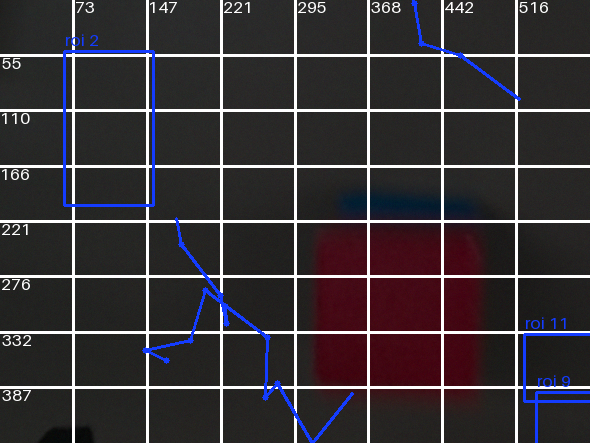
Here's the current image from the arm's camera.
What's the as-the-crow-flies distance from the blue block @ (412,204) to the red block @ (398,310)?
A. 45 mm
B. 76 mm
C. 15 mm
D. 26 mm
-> B
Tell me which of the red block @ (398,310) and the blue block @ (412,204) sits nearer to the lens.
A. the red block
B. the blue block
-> A
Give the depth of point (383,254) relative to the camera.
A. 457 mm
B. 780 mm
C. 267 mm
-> C
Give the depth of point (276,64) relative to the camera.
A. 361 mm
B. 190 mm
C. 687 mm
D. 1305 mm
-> A
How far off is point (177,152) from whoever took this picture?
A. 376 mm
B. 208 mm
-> A
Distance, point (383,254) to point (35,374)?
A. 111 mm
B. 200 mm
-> B
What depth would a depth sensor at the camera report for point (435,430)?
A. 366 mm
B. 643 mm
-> A
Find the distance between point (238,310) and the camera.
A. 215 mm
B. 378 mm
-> B
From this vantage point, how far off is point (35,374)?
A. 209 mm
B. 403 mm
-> B
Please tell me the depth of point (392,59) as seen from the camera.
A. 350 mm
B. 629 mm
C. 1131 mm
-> A
